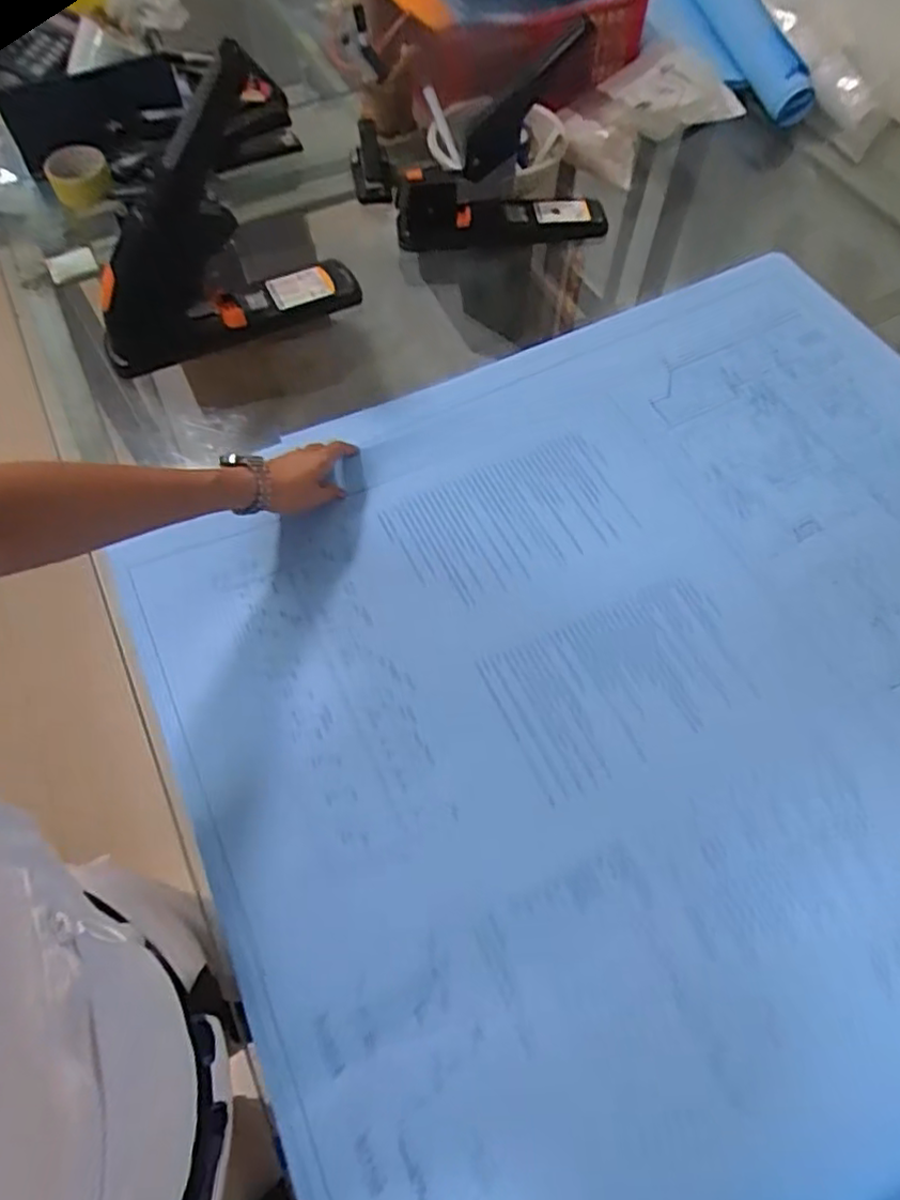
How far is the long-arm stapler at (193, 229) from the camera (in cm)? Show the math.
Opposite edges: (222, 40), (351, 309)
Physical size ≈ 36.3 cm
Size in the image = √((351 − 222)² + (309 − 40)²) = 298 px
Focal length ≈ 690 px
Depth = focal length × physical size / size in the image = 690 × 36.3 / 298 = 84.1 cm
